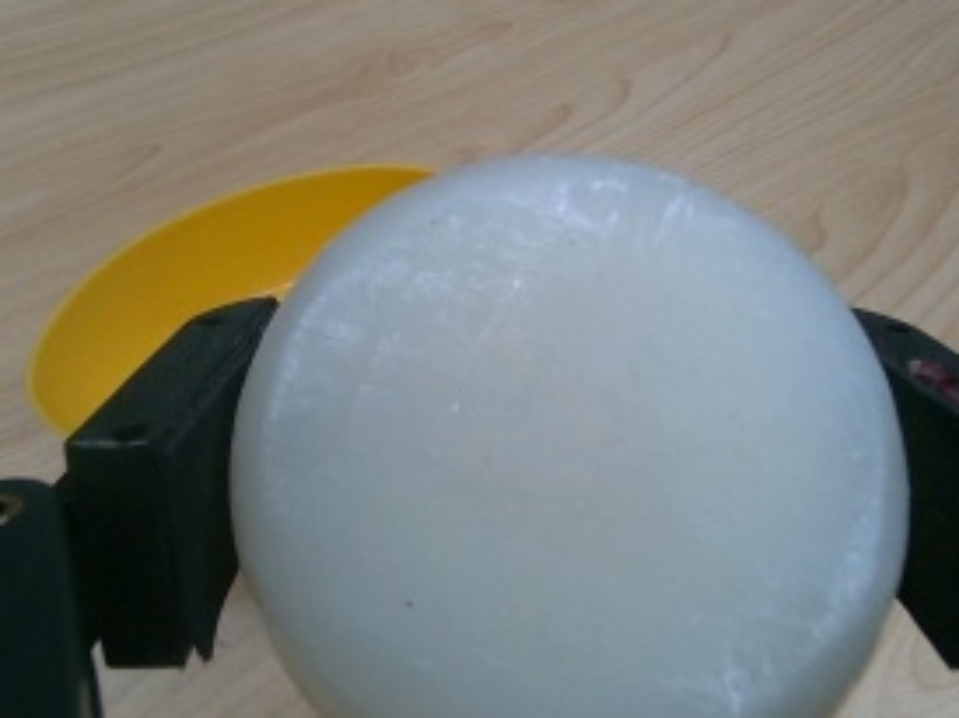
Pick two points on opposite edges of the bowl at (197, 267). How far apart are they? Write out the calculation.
Actual span ~ 10.0 cm
Opposite edges: (29, 385), (366, 165)
Span in the image = sqrt((366 - 29)**2 + (385 - 165)**2) = 402 px
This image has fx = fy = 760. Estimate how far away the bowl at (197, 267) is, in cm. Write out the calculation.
Depth = focal length * actual span / span in the image = 760 * 10.0 / 402 = 18.9 cm
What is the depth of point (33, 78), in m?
0.30
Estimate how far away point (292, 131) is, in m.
0.30
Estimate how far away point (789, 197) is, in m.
0.30
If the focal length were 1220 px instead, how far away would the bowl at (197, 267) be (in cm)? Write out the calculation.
Depth = focal length * actual span / span in the image = 1220 * 10.0 / 402 = 30.3 cm
